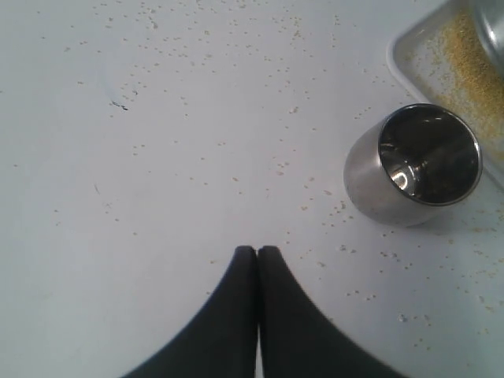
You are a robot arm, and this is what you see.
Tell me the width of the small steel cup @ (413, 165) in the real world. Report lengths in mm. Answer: The real width of the small steel cup @ (413, 165) is roughly 66 millimeters.
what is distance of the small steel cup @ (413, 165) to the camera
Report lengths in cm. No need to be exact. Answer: The camera is separated from the small steel cup @ (413, 165) by 31 centimeters.
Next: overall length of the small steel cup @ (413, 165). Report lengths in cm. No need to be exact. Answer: The actual length of the small steel cup @ (413, 165) is close to 9 centimeters.
